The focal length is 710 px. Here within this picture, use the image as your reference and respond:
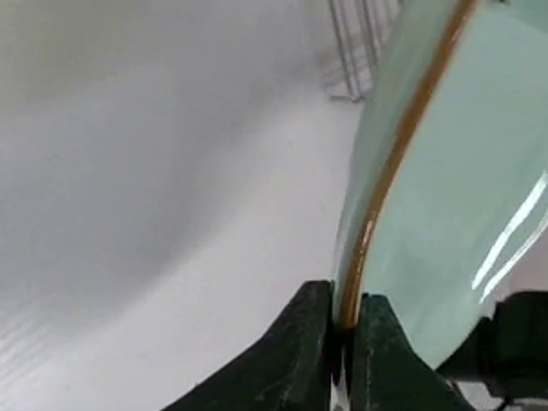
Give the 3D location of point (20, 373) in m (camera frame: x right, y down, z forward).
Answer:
(-0.101, 0.068, 0.301)

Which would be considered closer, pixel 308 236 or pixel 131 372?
pixel 131 372

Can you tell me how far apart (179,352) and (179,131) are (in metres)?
0.12

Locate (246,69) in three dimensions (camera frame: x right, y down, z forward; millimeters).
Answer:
(-16, -84, 448)

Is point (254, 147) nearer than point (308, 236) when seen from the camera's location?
Yes

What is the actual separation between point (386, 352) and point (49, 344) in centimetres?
24.1

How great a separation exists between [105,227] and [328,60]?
0.846ft

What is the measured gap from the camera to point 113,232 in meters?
0.35

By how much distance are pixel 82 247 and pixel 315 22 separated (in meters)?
0.27

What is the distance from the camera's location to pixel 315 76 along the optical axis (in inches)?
20.56

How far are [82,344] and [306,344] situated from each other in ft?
0.79

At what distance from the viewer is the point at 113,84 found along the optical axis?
1.158 feet

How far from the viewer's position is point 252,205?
447 mm

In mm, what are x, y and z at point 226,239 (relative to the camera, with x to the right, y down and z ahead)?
(-26, 20, 423)

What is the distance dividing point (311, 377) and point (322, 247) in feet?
1.40

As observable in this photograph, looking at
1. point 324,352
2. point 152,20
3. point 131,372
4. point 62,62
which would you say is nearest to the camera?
point 324,352

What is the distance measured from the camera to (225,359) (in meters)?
0.42

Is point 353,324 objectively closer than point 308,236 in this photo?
Yes

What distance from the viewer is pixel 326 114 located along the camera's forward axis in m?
0.54

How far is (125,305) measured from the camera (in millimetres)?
352

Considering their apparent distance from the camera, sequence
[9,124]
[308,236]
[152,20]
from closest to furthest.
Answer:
[9,124], [152,20], [308,236]

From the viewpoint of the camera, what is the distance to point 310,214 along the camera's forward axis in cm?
50.8

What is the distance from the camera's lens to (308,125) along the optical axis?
51.1 cm
